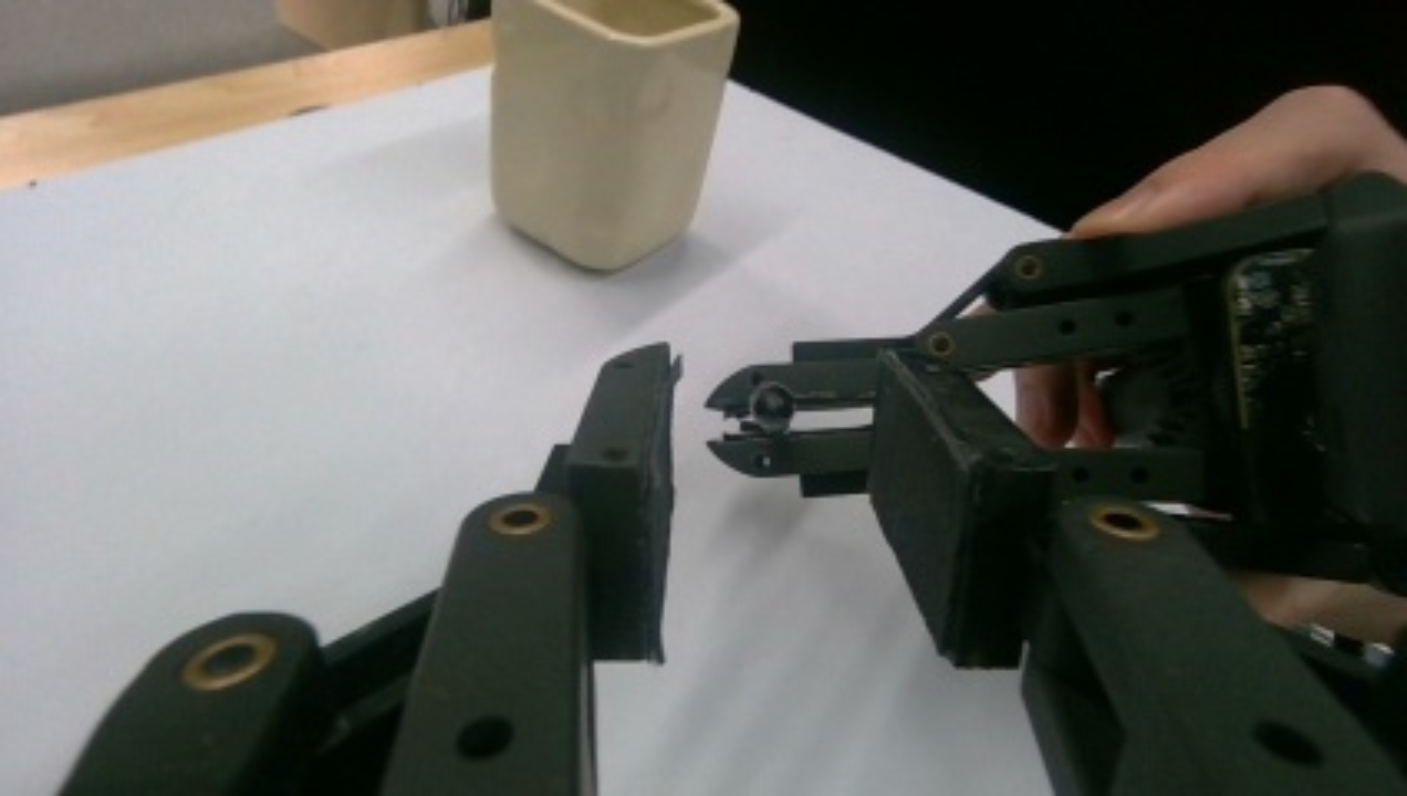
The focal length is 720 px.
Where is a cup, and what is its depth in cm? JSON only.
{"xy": [608, 64], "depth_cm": 26.5}
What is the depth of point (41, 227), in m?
0.282
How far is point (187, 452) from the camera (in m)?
0.226
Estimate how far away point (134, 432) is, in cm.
22.7
